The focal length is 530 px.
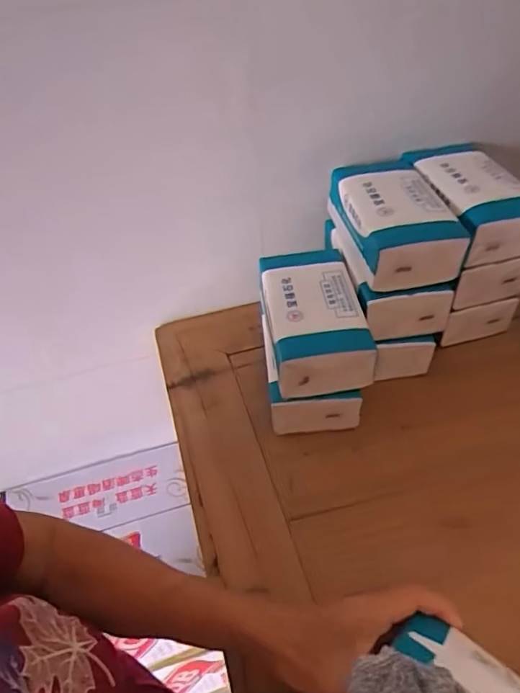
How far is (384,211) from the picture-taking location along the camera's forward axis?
0.516m

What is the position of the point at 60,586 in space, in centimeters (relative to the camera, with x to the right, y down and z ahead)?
(-14.3, 17.2, 38.2)

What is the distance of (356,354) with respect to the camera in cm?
48.0

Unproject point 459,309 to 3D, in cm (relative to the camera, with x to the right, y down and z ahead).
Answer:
(22.1, -4.1, 59.0)

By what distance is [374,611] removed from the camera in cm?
36.4

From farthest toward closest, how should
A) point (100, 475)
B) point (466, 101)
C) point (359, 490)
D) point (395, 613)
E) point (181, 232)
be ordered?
point (100, 475) → point (466, 101) → point (181, 232) → point (359, 490) → point (395, 613)

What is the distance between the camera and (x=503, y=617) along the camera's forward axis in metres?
0.425

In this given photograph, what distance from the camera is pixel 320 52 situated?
1.745 feet

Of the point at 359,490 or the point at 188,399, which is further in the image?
the point at 188,399

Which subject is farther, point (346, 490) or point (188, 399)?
point (188, 399)

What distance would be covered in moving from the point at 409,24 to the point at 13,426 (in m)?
0.696

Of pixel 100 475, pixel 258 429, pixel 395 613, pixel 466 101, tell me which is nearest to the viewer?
pixel 395 613

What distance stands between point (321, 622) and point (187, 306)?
425mm

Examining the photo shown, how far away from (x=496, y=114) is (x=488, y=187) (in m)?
0.272

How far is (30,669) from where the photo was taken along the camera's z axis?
28.4 centimetres

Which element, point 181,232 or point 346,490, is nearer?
point 346,490

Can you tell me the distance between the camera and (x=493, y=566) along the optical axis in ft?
1.483

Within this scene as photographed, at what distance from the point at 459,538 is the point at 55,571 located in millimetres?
334

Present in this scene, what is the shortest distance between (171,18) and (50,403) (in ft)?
1.775

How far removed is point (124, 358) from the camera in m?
0.720

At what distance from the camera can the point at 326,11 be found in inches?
18.83

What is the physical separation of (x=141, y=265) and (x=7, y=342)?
21.0cm

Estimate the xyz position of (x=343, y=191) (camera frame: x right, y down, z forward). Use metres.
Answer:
(0.089, -0.165, 0.568)
